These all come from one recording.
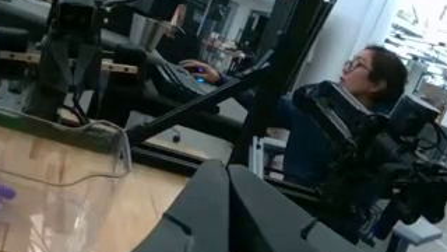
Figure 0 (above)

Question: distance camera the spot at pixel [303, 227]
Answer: 0.075 meters

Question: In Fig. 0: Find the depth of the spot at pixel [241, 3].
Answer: 4.199 meters

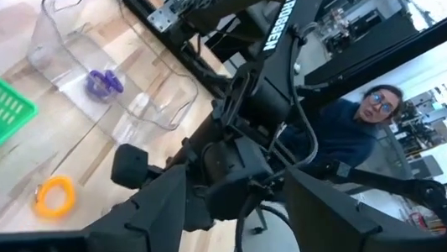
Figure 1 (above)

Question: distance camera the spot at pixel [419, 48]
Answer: 0.524 meters

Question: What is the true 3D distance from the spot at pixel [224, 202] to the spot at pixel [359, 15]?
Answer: 4.312 meters

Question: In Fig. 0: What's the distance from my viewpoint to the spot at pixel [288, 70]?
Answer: 0.808 meters

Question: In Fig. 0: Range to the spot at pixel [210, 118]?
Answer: 0.822 meters

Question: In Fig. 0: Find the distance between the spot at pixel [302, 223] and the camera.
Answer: 0.077 meters

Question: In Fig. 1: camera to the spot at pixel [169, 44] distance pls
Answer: 0.698 meters

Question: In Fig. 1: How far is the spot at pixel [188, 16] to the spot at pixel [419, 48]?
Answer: 0.478 meters

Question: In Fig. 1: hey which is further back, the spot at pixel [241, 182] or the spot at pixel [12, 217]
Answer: The spot at pixel [12, 217]

